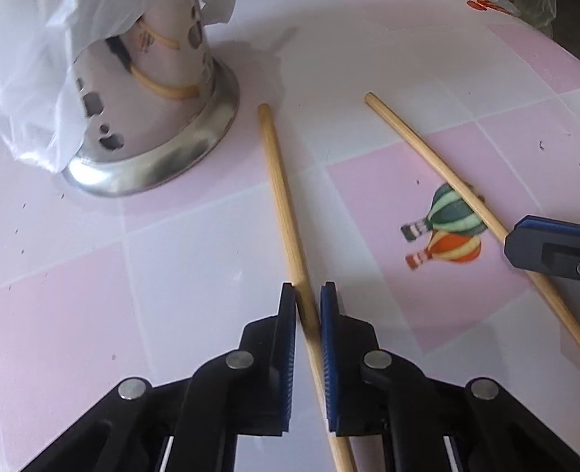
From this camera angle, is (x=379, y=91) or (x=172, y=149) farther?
(x=379, y=91)

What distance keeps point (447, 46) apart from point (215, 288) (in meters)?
0.228

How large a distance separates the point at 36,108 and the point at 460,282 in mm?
179

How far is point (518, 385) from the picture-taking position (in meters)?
0.112

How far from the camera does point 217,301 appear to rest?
13.6 cm

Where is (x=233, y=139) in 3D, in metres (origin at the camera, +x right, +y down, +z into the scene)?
(-0.029, -0.050, 0.172)

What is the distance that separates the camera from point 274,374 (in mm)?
80

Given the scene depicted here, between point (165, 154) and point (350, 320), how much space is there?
0.117 meters

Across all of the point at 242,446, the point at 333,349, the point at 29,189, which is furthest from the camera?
the point at 29,189

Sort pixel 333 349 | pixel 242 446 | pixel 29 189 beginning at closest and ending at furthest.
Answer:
pixel 333 349 → pixel 242 446 → pixel 29 189

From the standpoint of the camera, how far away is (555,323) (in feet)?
0.398

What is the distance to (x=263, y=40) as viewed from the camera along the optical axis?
0.697 feet

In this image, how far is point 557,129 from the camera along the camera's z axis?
0.172m

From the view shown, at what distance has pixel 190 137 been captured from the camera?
16.2cm

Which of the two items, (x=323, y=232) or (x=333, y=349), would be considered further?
(x=323, y=232)

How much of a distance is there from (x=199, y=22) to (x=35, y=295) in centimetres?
15.5

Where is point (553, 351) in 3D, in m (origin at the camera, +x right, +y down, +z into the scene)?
(0.116, 0.055, 0.116)

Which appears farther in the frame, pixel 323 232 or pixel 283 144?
pixel 283 144

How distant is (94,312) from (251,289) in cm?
7.3

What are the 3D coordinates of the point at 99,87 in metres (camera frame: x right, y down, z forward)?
(-0.077, -0.057, 0.114)

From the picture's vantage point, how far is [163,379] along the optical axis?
0.122 meters

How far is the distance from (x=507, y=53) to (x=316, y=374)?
269 mm

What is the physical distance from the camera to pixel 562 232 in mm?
106
